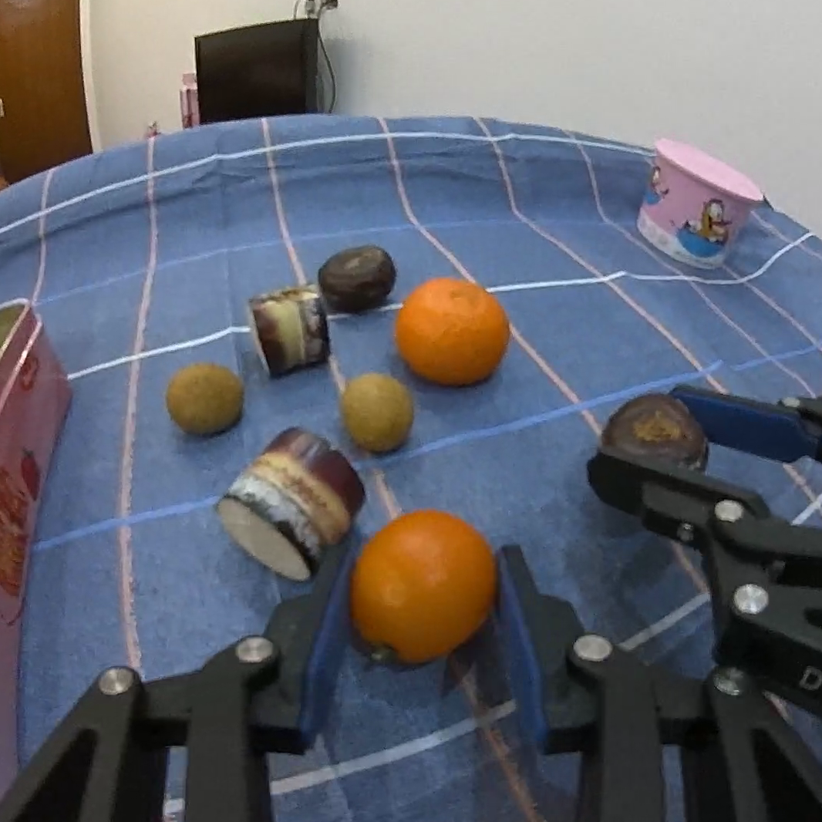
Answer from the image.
**From this view, does the orange seen at (451, 330) appear narrower than 8 centimetres?**
yes

**Assuming the orange seen at (451, 330) stays put, should the blue checked cloth seen at (421, 806) be carried down or up in the picture to reach it?**
up

**Camera-relative depth: does the orange seen at (451, 330) move closer or farther to get to the pink tin seen at (699, 201)?**
farther

